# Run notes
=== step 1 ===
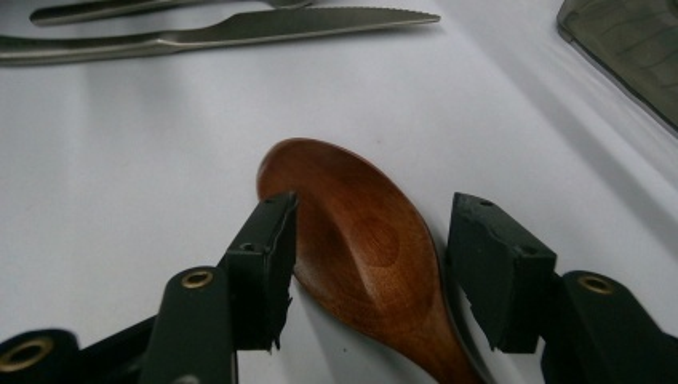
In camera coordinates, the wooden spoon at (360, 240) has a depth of three inches.
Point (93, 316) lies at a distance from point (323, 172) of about four inches.
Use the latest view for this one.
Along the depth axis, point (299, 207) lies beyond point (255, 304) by one inch.
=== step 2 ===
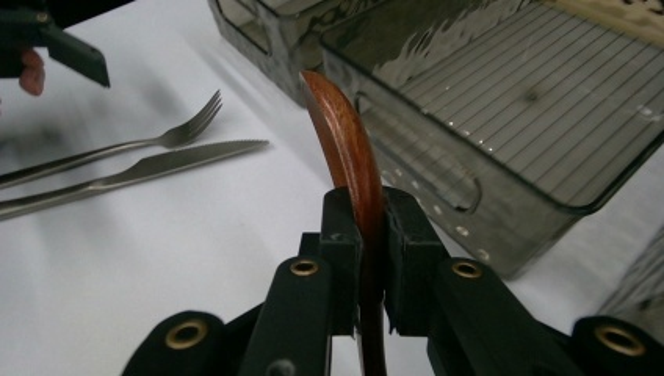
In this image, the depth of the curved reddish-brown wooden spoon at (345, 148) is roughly three inches.
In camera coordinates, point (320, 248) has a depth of three inches.
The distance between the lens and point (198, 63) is twelve inches.
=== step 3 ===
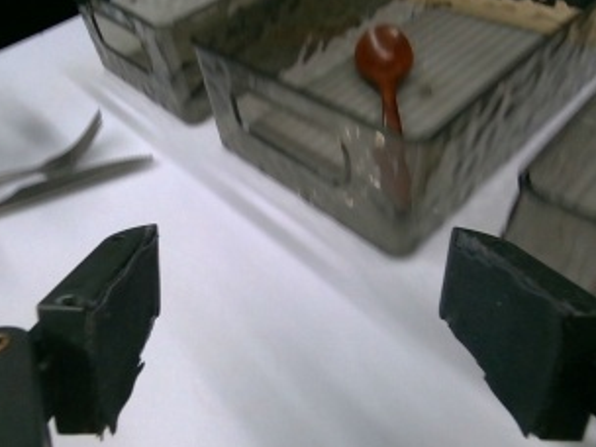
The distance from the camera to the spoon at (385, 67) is twelve inches.
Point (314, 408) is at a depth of seven inches.
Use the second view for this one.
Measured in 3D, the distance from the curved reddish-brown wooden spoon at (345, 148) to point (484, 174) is three inches.
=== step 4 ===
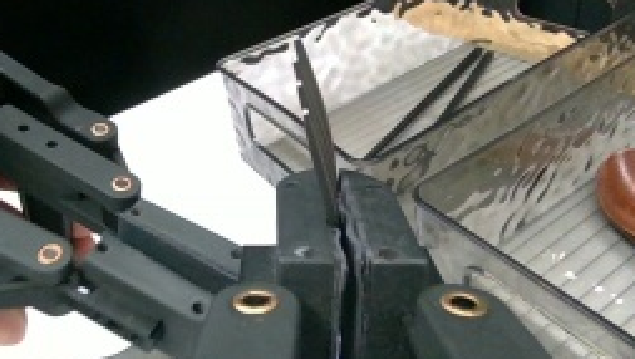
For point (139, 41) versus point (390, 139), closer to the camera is point (390, 139).
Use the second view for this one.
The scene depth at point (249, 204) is nine inches.
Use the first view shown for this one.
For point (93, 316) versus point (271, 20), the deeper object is point (271, 20).
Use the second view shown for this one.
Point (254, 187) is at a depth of nine inches.
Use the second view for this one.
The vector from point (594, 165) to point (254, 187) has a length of nine inches.
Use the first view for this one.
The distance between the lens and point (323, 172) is four inches.
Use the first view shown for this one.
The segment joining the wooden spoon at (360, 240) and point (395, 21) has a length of four inches.
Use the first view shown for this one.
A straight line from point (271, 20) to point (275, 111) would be two inches long.
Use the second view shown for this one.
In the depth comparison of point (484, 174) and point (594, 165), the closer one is point (484, 174).
